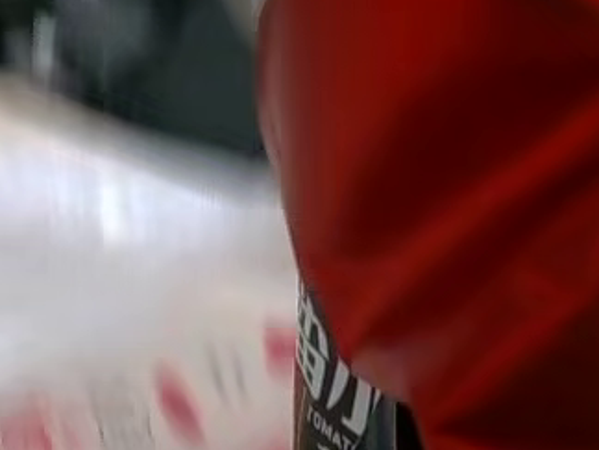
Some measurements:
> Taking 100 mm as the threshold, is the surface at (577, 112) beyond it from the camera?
no
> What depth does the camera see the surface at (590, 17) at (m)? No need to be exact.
0.05 m
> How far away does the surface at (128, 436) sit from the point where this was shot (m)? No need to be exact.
0.32 m
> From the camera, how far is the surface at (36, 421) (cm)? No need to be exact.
30 cm
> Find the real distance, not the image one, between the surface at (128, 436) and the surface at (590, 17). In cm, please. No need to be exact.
30 cm
